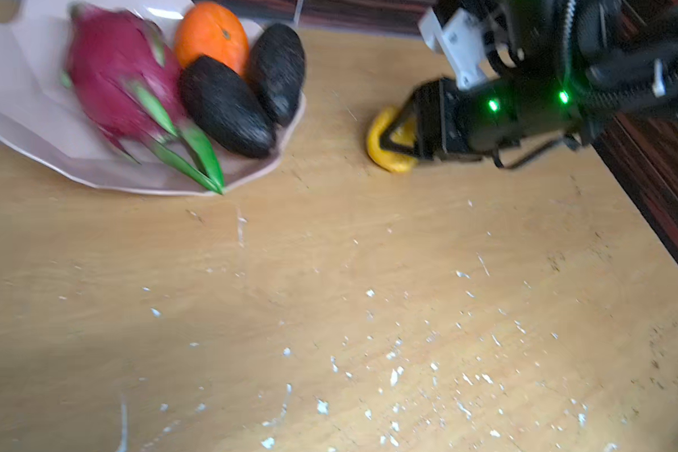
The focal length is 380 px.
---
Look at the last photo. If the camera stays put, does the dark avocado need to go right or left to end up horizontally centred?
Right.
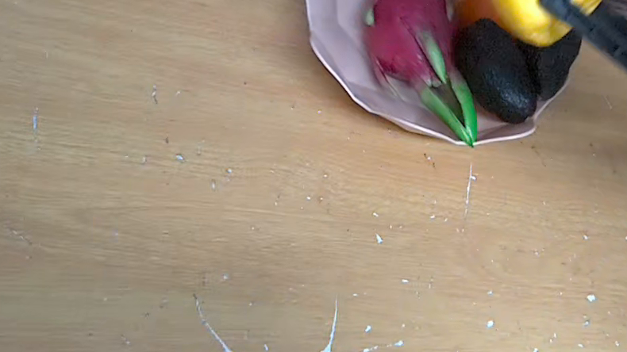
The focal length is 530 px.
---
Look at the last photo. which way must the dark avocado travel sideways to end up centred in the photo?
Left.
